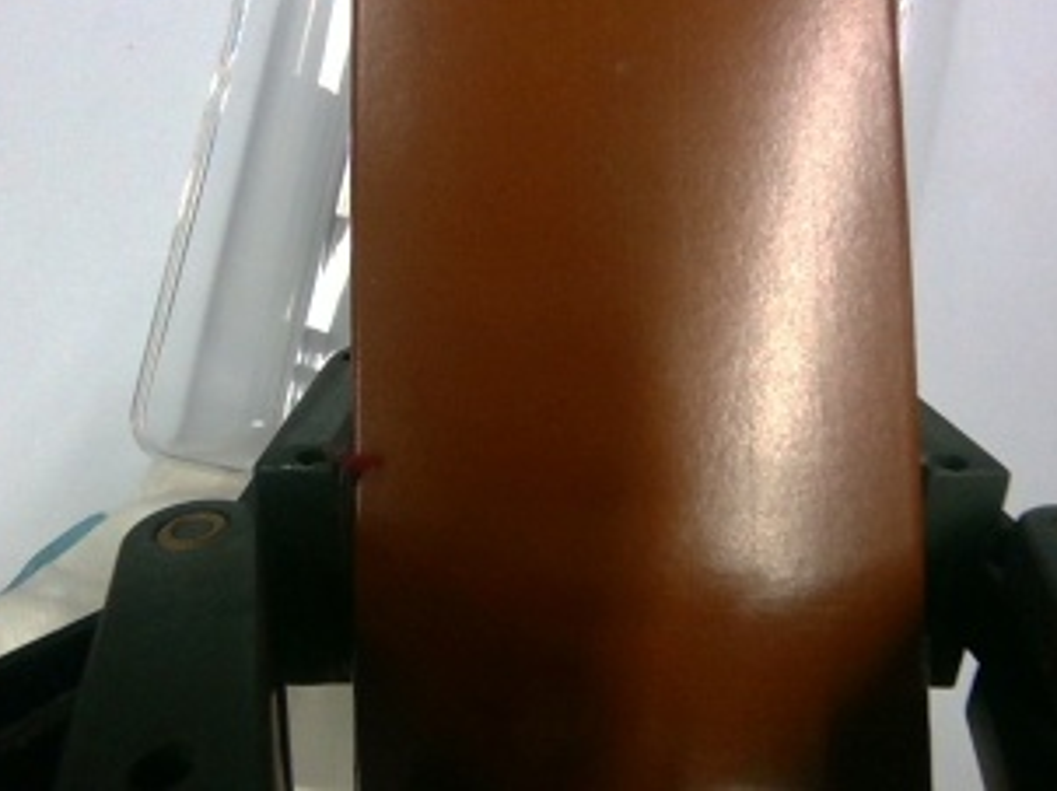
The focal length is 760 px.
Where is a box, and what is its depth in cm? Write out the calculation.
Pixel: (631, 351)
Opposite edges: (362, 371), (915, 371)
Apparent span = 915 - 362 = 553 px
Actual span ≈ 5.4 cm
Distance = focal length × actual span / apparent span = 760 × 5.4 / 553 = 7.4 cm
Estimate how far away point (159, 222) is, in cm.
26.1
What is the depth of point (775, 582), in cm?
7.2
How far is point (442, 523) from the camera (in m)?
0.074
